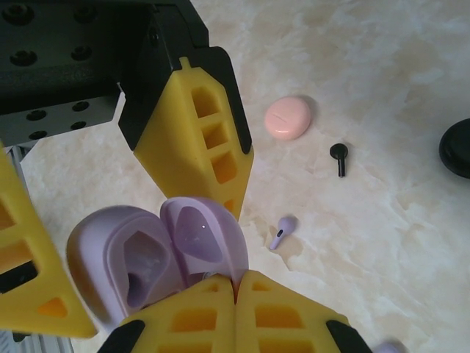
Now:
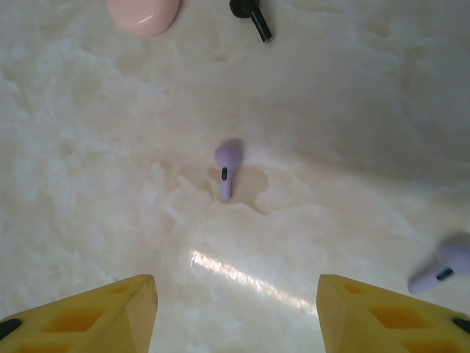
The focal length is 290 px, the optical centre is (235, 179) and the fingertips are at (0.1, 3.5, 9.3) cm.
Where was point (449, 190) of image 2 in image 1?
[402, 313]
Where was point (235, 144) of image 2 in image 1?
[294, 220]
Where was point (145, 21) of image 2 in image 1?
[281, 132]
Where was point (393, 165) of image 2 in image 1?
[377, 281]
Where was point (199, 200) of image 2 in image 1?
[255, 240]
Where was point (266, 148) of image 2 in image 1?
[310, 233]
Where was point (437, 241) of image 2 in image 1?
[382, 339]
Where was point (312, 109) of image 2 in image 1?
[347, 225]
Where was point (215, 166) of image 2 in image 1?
[276, 226]
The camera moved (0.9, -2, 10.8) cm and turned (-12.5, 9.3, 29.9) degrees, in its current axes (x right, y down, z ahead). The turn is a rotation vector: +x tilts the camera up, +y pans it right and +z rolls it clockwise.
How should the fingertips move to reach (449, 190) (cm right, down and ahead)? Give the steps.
Same point in image 1: (402, 313)
Lens distortion: small
With the camera's turn undone = (402, 313) rotated by (12.5, -9.3, -29.9) degrees = (364, 162)
Parallax in x = 364 - 449 = -85 px
Pixels from centre = 364 - 235 = 129 px
Depth = (focal length * move right - pixels from centre * move ahead) / parallax = (290 * 0.9 - 129 * 10.8) / (-85) = (261 - 1393.2) / (-85) = -1132.2 / (-85) = 13.3 cm
Right of the camera ≈ 10.0 cm
Down from the camera ≈ 0.5 cm
From the fingertips = (right, down, depth) - fingertips = (10.0, 0.5, 13.3) - (0.1, 3.5, 9.3) = (9.9, -3.0, 4.0) cm
Between the fingers? no
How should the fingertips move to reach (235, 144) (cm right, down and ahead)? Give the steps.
Same point in image 1: (294, 220)
Lens distortion: small
With the camera's turn undone = (294, 220) rotated by (12.5, -9.3, -29.9) degrees = (244, 137)
Parallax in x = 244 - 235 = 9 px, too small to triangulate
Depth ≈ 17.3 cm
Right of the camera = (x - centre x) * depth / focal length = (235 - 235) * 17.3 / 290 = 0.0 cm
Down from the camera = (y - centre y) * depth / focal length = (144 - 179) * 17.3 / 290 = -2.1 cm
From the fingertips = (right, down, depth) - fingertips = (0.0, -2.1, 17.3) - (0.1, 3.5, 9.3) = (-0.1, -5.6, 8.0) cm
Between the fingers? no
